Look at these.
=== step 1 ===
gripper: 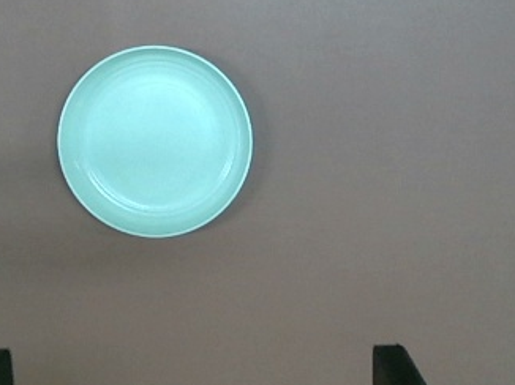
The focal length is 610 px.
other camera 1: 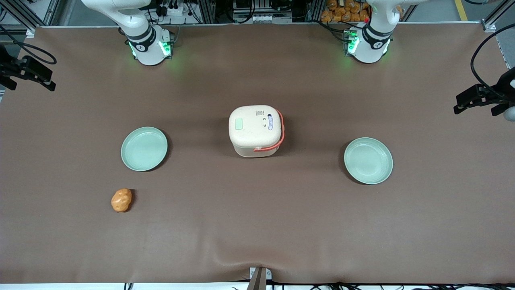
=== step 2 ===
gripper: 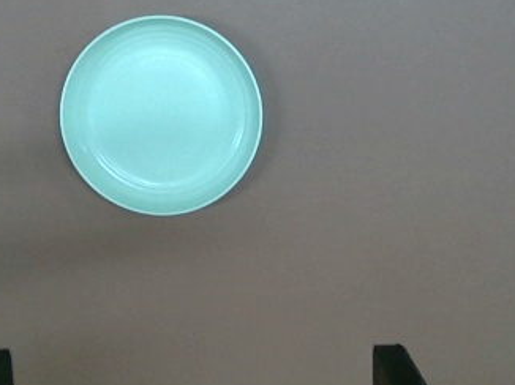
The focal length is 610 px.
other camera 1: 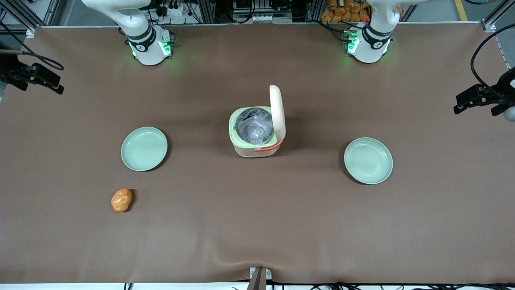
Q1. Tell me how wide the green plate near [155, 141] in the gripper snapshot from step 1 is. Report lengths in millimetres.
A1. 199 millimeters

